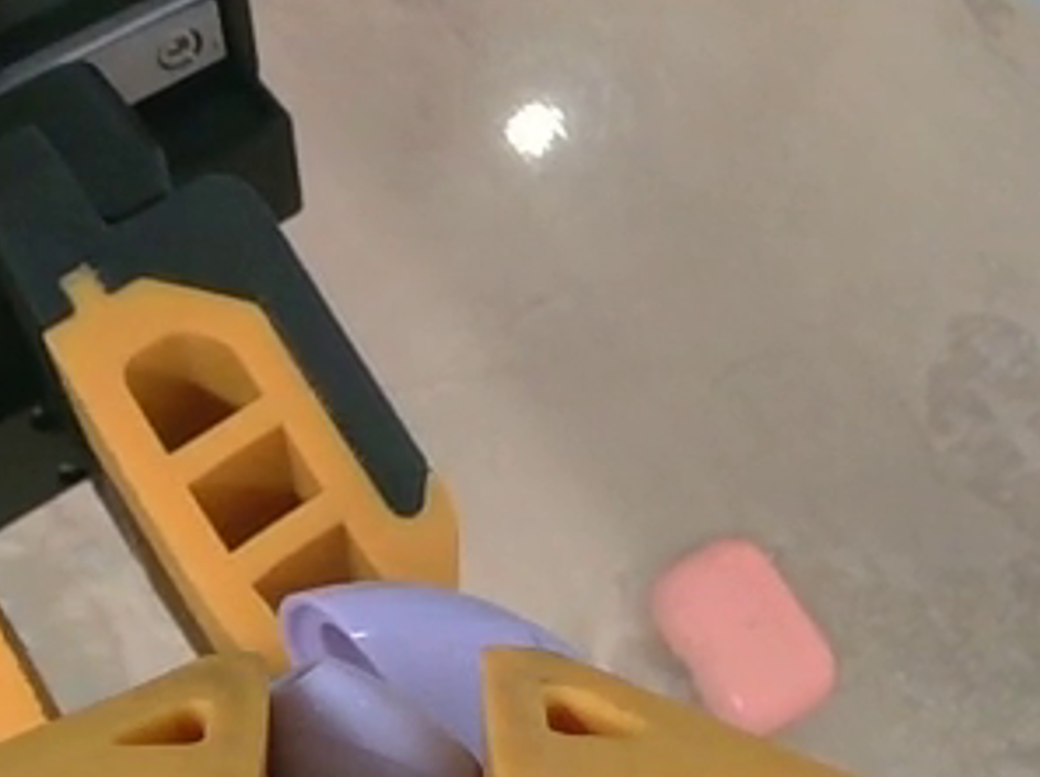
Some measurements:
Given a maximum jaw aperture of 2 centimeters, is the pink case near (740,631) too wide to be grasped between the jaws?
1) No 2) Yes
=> 2
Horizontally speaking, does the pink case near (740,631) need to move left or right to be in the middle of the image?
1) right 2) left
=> 2
